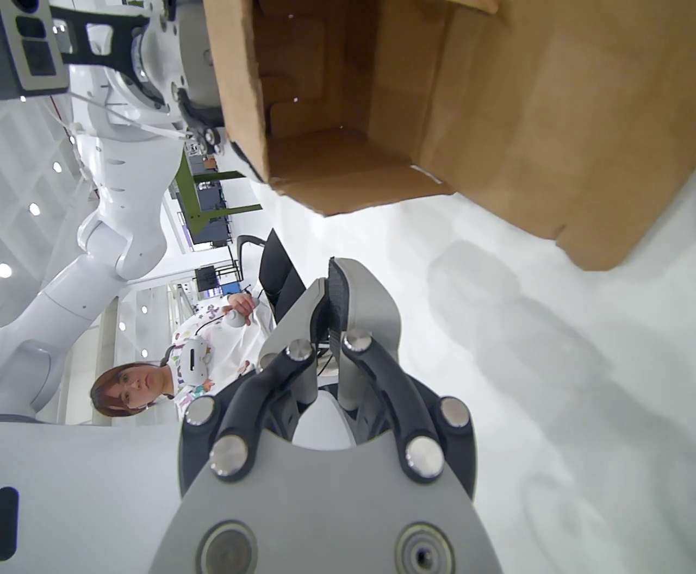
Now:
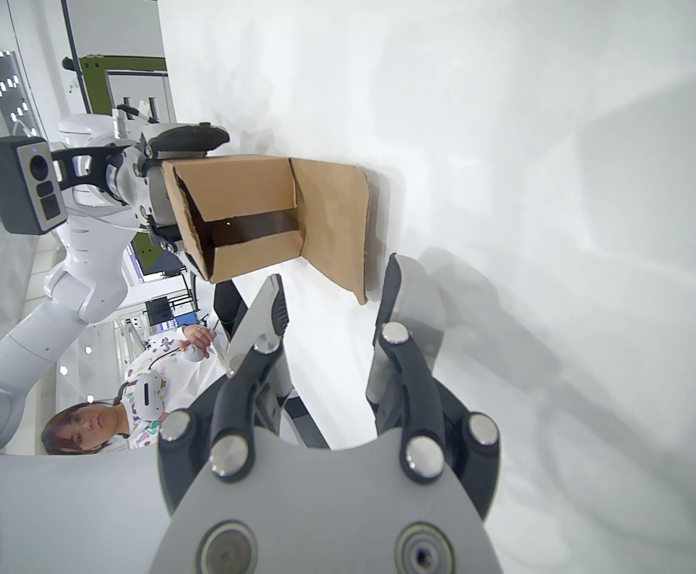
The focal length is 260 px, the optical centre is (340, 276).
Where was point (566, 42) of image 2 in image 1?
out of view
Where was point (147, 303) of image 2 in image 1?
[196, 271]
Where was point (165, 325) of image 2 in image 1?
[211, 292]
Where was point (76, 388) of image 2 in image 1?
[133, 343]
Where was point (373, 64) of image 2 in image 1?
out of view
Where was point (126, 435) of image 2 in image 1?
[171, 396]
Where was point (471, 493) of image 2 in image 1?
on the gripper
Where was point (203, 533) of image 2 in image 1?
on the gripper
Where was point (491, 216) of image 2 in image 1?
out of view
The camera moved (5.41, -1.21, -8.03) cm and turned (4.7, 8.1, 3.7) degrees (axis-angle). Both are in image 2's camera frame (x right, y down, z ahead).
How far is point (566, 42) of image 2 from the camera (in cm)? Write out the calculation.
Same point in image 1: out of view, so can't triangulate
Estimated depth ≈ 5.6 cm
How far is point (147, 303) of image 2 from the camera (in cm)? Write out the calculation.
Same point in image 1: (196, 271)
Lens distortion: small
Corrected for the turn = (196, 271) rotated by (-4.7, -8.1, -3.7) degrees = (144, 304)
Disparity in x = 144 - 147 = -3 px, too small to triangulate
Estimated depth ≈ 503.5 cm
